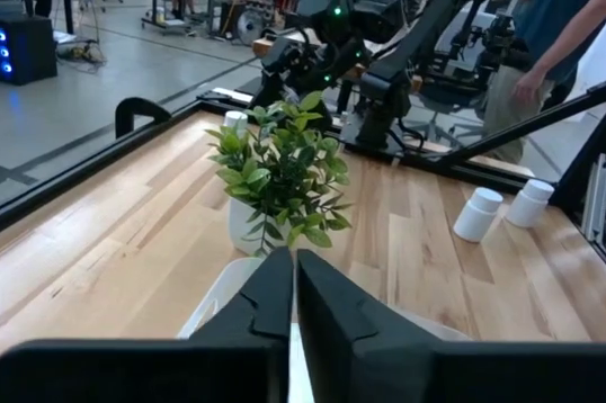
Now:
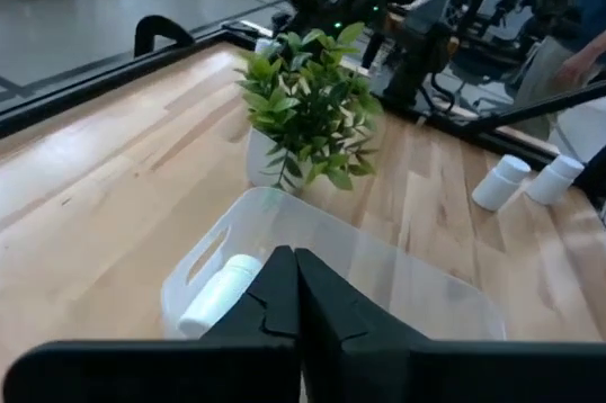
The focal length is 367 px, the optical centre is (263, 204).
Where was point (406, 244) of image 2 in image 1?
[395, 290]
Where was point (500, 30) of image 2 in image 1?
[460, 63]
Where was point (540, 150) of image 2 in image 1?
[512, 174]
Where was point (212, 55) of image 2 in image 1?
[190, 125]
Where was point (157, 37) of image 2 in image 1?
[135, 116]
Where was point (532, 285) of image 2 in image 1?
[525, 313]
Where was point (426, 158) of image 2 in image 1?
[404, 197]
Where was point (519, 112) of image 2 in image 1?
[486, 142]
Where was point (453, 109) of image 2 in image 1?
[424, 146]
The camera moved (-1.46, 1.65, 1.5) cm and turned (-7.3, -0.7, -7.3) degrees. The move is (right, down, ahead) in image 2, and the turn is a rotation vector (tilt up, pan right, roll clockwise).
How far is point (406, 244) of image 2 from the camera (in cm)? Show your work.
Match in image 1: (395, 290)
Lens distortion: small
With the camera's turn undone = (395, 290) rotated by (7.3, 0.7, 7.3) degrees = (388, 258)
Parallax in x = 388 - 406 = -18 px
Pixels from centre = 388 - 263 = 125 px
Depth = (focal length · move right - pixels from centre · move ahead) / parallax = (367 · (-1.46) - 125 · 1.5) / (-18) = (-535.82 - 187.5) / (-18) = -723.32 / (-18) = 40.2 cm
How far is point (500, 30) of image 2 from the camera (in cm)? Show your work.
Match in image 1: (460, 63)
Lens distortion: small
With the camera's turn undone = (460, 63) rotated by (7.3, 0.7, 7.3) degrees = (497, 34)
Parallax in y = 34 - 30 = 4 px, too small to triangulate
Depth ≈ 171.4 cm
